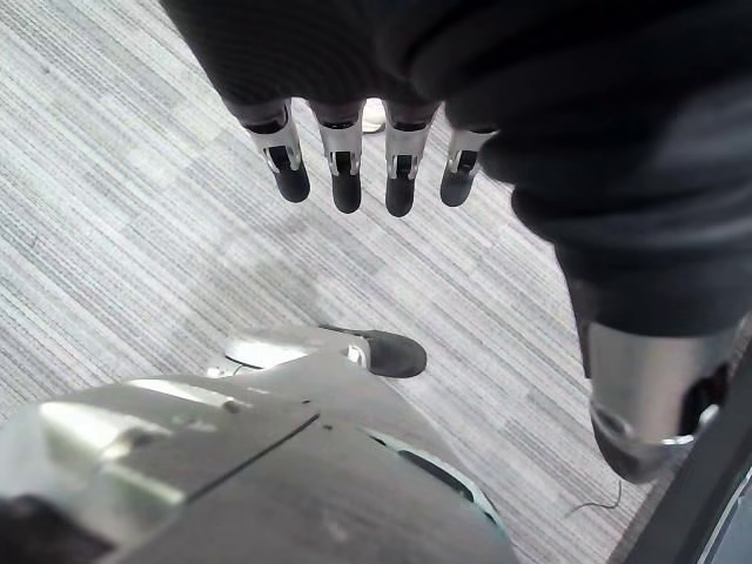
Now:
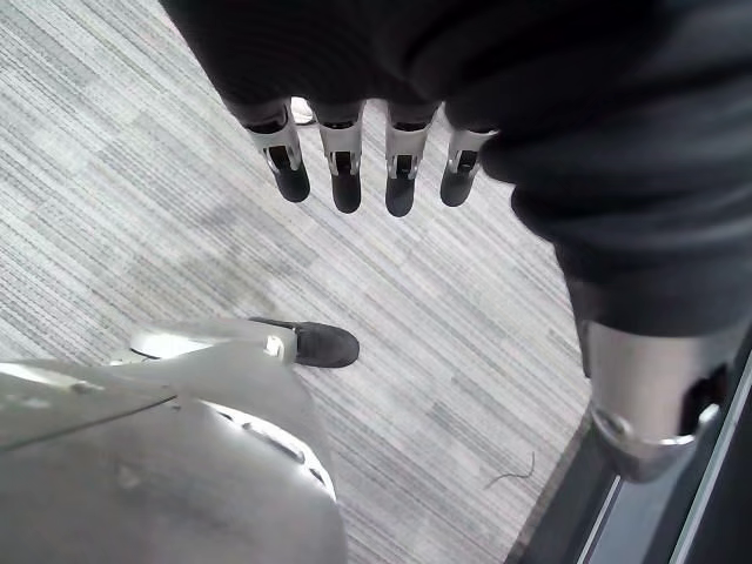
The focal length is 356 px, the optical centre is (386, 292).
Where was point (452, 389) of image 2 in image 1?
[528, 406]
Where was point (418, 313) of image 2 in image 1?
[489, 323]
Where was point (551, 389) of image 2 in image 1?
hidden
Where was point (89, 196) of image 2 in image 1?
[177, 209]
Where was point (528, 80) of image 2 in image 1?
on the gripper
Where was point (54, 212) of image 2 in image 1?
[147, 224]
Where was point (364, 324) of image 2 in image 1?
[431, 334]
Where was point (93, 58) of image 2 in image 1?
[180, 80]
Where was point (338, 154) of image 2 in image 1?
on the gripper
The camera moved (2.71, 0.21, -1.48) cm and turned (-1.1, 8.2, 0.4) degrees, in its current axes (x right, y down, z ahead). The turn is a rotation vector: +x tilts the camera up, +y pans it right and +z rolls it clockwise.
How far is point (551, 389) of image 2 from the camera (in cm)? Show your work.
In image 1: hidden, so can't triangulate
Estimated depth ≈ 66.4 cm
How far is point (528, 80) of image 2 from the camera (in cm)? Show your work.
In image 1: it moves with the camera, so can't triangulate
Estimated depth ≈ 5.3 cm
